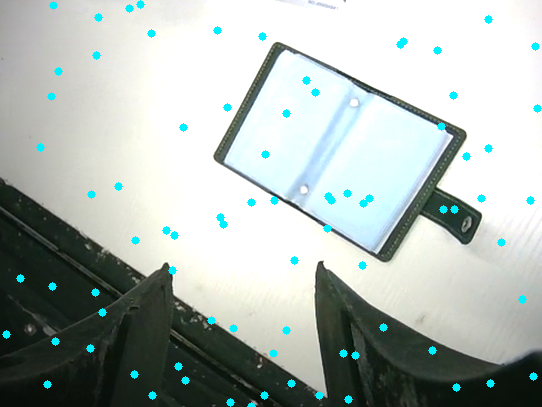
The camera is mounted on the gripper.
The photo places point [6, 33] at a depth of 44 centimetres.
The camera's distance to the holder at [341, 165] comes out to 32 centimetres.
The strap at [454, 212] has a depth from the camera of 29 centimetres.
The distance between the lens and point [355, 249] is 32 centimetres.
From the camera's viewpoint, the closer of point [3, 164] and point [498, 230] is point [498, 230].
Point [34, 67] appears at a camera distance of 43 centimetres.
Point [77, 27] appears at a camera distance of 41 centimetres.
